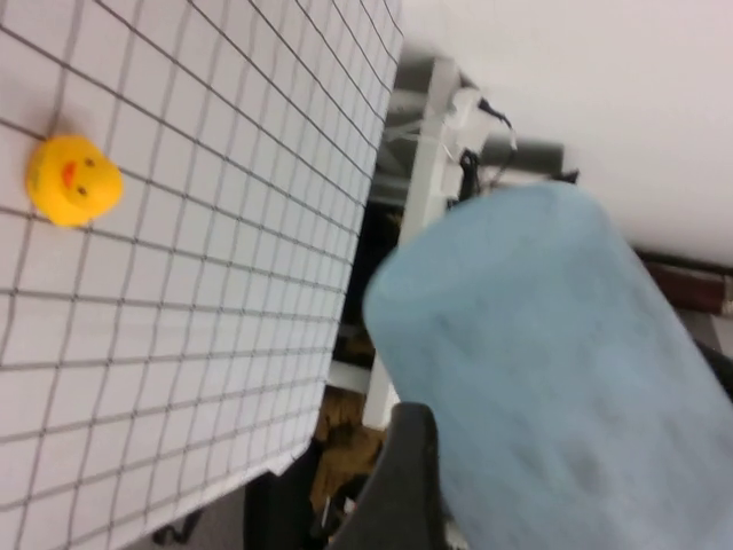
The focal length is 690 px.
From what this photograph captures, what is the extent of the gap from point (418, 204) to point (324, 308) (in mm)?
354

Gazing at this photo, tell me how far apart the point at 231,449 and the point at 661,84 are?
2.457 feet

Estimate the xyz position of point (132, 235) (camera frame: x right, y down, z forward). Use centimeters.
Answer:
(-15.6, -3.1, 46.0)

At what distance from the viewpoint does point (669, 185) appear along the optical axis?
1400 millimetres

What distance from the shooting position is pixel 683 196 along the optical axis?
1.449 metres

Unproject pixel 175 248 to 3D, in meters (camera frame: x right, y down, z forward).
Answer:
(-0.143, -0.025, 0.513)

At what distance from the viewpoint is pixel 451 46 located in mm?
1003

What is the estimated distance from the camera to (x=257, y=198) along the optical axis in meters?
0.622

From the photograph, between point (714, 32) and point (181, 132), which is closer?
point (181, 132)

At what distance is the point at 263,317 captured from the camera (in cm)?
68.9

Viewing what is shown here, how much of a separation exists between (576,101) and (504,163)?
366mm

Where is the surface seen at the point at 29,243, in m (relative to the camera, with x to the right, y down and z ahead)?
(-0.184, -0.021, 0.379)

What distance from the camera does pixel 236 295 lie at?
24.45 inches

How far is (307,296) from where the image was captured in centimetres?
79.2

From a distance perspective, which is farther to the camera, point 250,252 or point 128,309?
point 250,252

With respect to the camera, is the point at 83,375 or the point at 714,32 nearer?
the point at 83,375

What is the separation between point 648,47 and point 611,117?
0.822 ft

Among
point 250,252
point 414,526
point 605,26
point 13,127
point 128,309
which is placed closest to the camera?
point 414,526

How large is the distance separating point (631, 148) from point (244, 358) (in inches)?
34.53

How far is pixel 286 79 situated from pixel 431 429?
57.1 cm

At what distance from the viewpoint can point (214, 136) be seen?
0.532 metres

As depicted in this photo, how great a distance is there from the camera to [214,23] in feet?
1.649

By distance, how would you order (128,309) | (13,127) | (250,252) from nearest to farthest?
(13,127), (128,309), (250,252)
